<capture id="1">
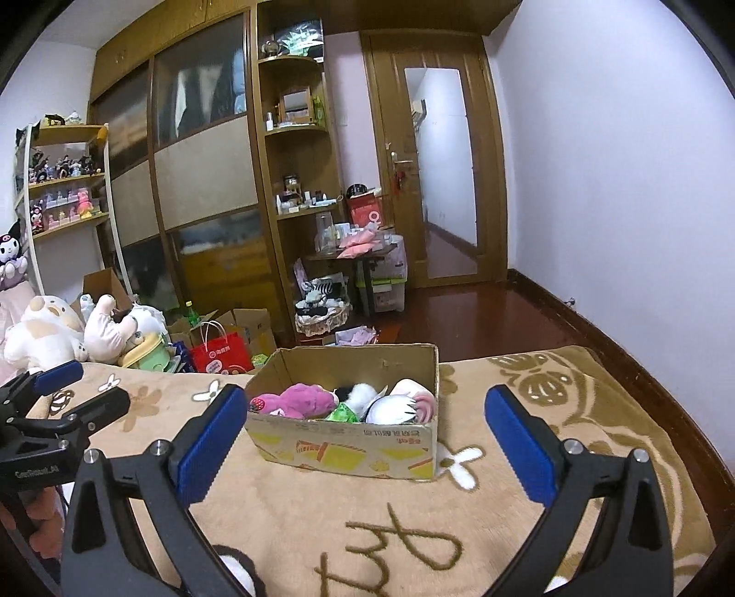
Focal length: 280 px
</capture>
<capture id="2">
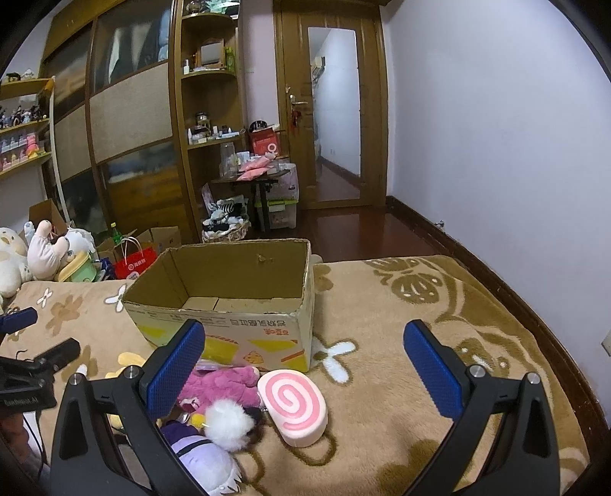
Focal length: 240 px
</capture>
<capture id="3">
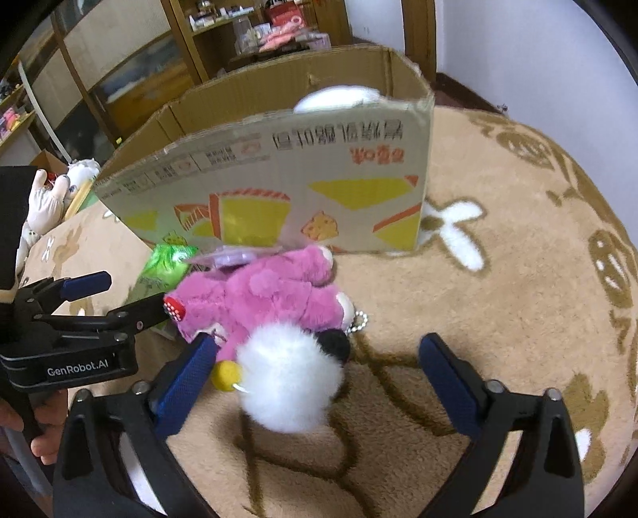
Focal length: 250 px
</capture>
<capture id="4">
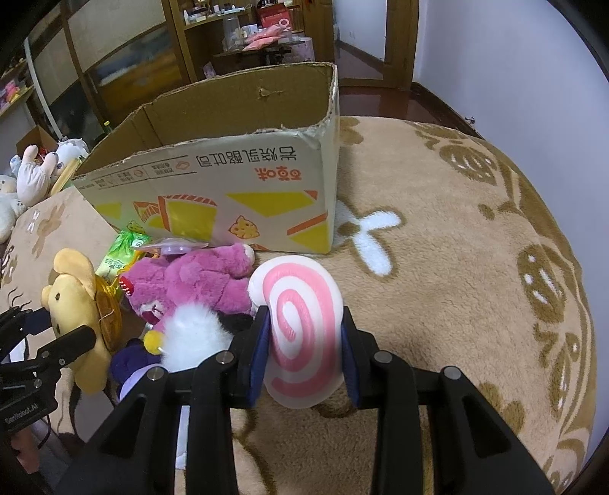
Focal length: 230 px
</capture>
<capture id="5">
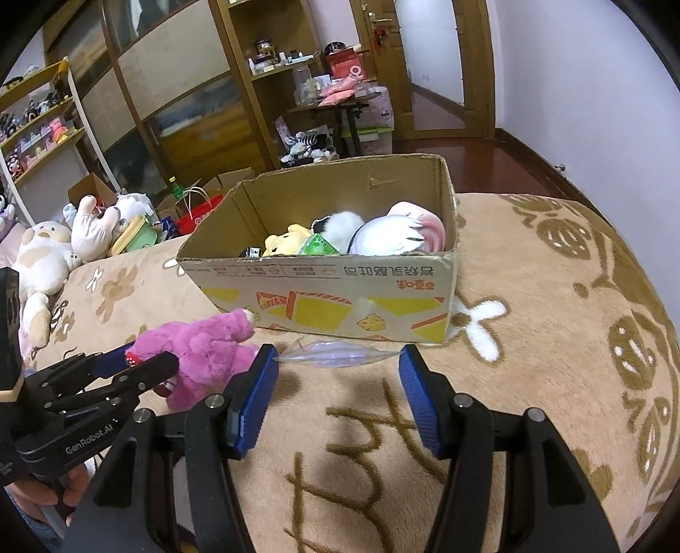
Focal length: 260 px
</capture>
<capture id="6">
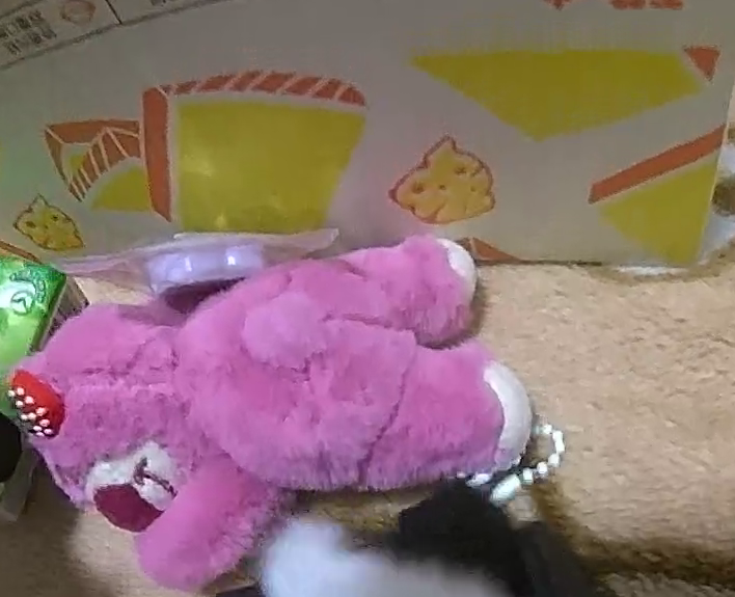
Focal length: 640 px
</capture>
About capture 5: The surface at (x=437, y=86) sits 1.4 meters from the camera.
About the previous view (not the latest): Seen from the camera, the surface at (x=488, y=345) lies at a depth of 0.2 meters.
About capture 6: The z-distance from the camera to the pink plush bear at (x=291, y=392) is 0.1 meters.
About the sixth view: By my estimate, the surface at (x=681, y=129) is 0.1 meters from the camera.
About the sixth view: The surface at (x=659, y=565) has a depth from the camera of 0.1 meters.
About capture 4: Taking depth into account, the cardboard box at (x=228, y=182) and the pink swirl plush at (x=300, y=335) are 0.1 meters apart.
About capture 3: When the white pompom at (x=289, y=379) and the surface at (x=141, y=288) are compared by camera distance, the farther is the surface at (x=141, y=288).
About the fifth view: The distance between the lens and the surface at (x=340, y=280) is 0.2 meters.
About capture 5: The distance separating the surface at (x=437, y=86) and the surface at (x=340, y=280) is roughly 2.0 meters.
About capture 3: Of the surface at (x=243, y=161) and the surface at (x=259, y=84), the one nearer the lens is the surface at (x=243, y=161).
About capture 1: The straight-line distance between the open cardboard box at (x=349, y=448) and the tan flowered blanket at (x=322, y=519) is 0.1 meters.
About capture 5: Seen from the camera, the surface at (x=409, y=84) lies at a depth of 1.3 meters.
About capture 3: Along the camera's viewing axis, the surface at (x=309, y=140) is 0.1 meters out.
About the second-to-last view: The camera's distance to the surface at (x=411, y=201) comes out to 0.3 meters.
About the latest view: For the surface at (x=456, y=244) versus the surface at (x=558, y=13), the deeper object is the surface at (x=456, y=244).
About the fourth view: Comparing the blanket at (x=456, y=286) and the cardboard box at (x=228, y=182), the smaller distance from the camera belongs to the cardboard box.
